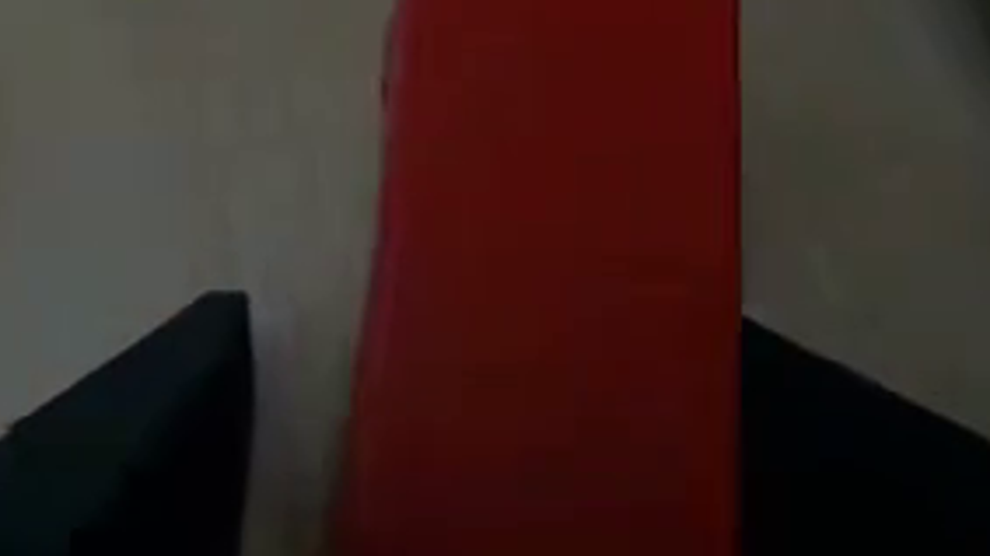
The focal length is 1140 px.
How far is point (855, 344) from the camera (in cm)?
12.2
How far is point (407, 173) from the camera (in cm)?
9.3
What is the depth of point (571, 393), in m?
0.088
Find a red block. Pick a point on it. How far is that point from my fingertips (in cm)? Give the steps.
Where the fingertips would meet: at (468, 349), depth ≈ 10.9 cm
Red block: at (550, 236), depth ≈ 9.2 cm
Ahead = object depth - fingertip depth = 9.2 - 10.9 = -1.7 cm
Right of the fingertips ≈ 0.5 cm
Down from the fingertips ≈ -1.2 cm
Total distance = √(ahead² + right² + down²) = √((-1.7)² + 0.5² + (-1.2)²) = 2.1 cm
